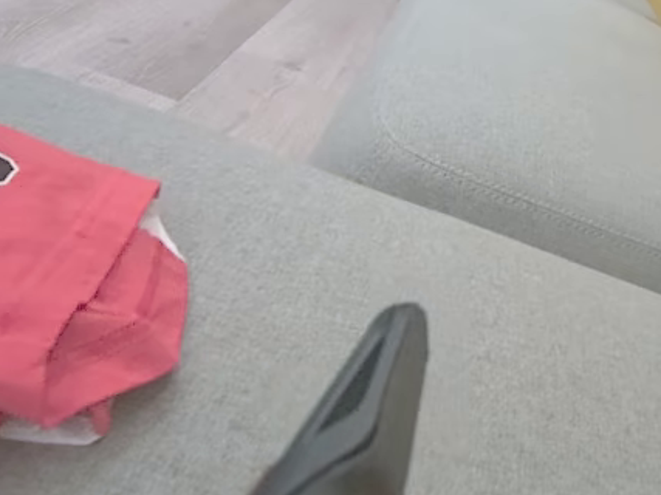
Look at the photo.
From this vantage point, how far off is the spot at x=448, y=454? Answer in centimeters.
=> 26.7 cm
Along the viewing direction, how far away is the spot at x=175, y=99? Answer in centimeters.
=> 130.4 cm
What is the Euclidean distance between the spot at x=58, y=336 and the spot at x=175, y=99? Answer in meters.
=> 1.111 m
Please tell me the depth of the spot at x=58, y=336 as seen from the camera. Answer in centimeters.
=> 23.4 cm
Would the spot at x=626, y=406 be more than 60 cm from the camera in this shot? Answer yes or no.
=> no
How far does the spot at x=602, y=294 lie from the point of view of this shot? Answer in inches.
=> 16.3 in
